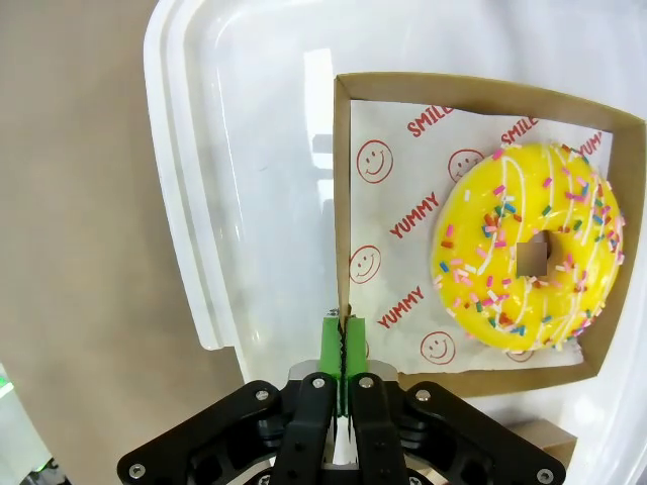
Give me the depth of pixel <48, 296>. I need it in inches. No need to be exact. 8 inches
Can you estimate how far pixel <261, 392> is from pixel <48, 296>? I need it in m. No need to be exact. 0.20 meters
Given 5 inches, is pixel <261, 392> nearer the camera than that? Yes
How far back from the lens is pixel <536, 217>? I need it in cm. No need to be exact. 13 centimeters
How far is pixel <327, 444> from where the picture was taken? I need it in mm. 84 millimeters
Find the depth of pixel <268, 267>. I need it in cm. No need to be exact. 17 centimeters
